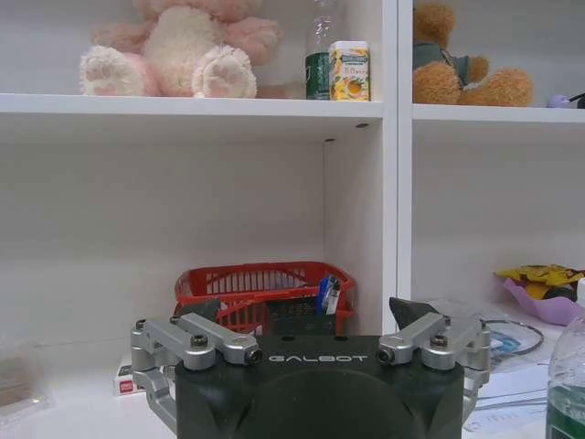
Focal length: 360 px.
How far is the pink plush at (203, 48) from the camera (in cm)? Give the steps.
Real size ≈ 22.7 cm
Endpoints: (91, 48), (275, 48)
Apparent size = 275 - 91 = 184 px
Distance = focal length * real size / apparent size = 360 * 22.7 / 184 = 44.4 cm
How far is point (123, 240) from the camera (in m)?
0.591
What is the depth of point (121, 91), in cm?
38.7
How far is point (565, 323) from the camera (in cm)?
60.4
